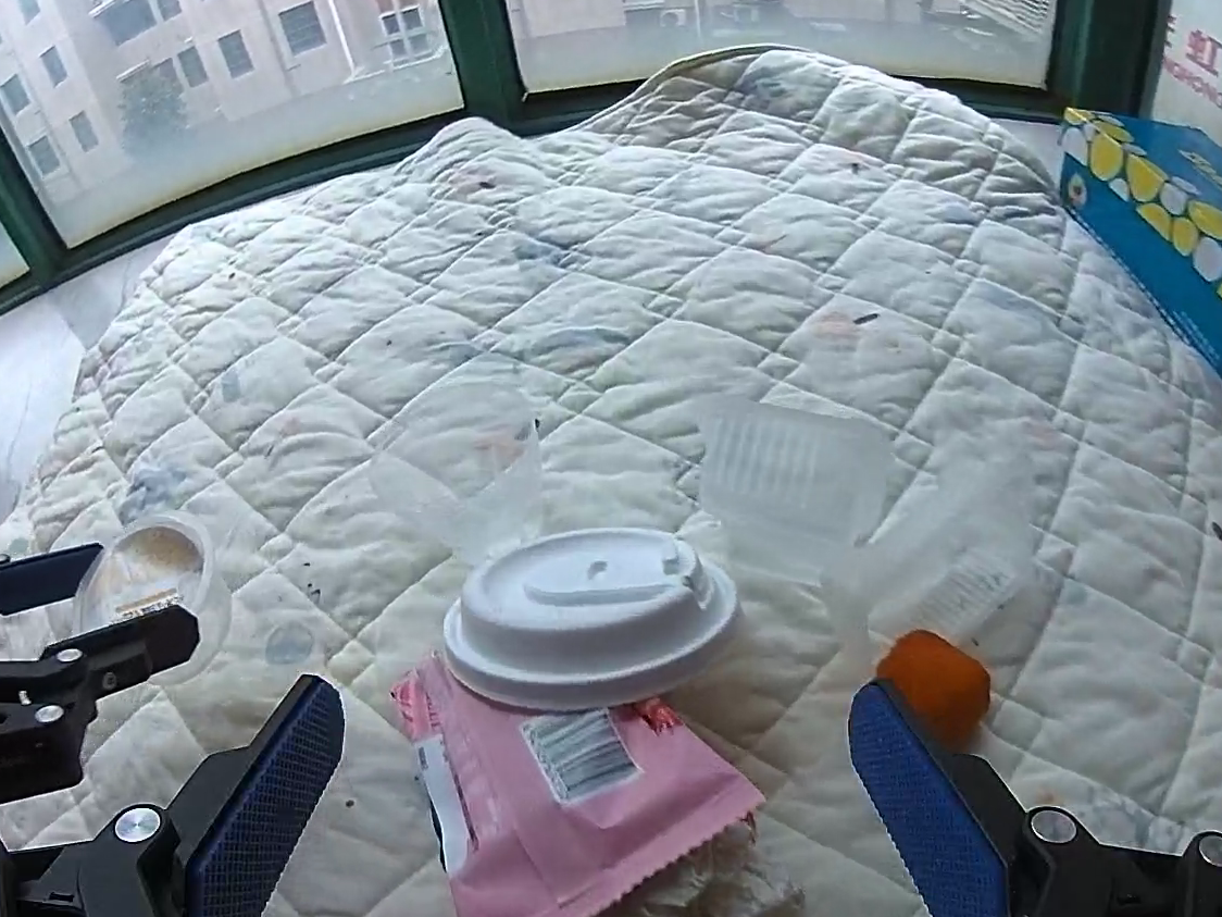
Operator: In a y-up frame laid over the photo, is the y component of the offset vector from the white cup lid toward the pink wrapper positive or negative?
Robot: negative
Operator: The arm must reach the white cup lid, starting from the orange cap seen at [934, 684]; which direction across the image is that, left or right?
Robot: left
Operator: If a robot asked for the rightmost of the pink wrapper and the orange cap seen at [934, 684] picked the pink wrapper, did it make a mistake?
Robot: yes
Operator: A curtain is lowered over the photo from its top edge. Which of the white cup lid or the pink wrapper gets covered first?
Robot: the white cup lid
